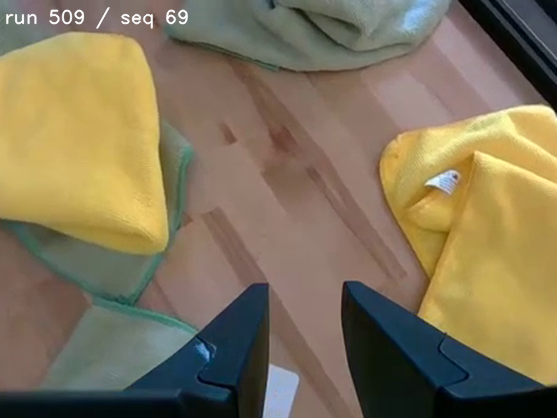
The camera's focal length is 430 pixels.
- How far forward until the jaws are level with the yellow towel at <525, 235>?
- About 21.1 cm.
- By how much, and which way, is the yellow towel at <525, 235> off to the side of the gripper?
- Approximately 18.3 cm right.
